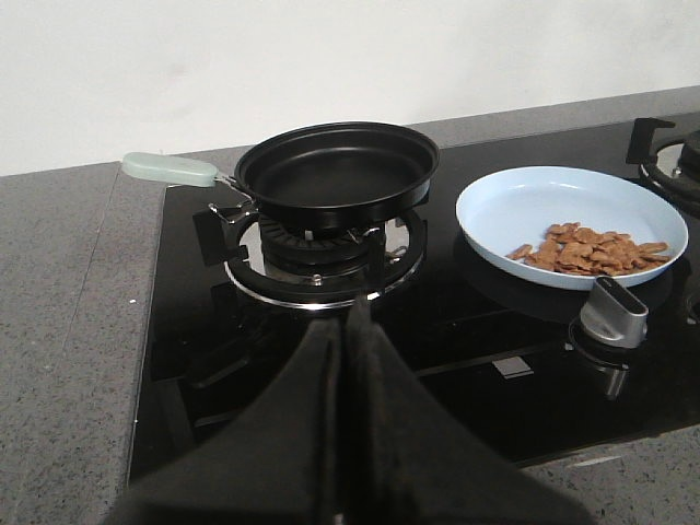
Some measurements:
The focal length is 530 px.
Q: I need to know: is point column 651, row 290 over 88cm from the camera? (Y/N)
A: N.
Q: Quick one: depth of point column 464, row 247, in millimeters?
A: 470
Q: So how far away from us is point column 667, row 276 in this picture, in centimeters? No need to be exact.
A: 42
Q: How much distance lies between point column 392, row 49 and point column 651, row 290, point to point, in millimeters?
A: 419
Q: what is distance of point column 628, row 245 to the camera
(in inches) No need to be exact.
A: 17
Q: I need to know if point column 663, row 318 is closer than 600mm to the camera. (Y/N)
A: Y.
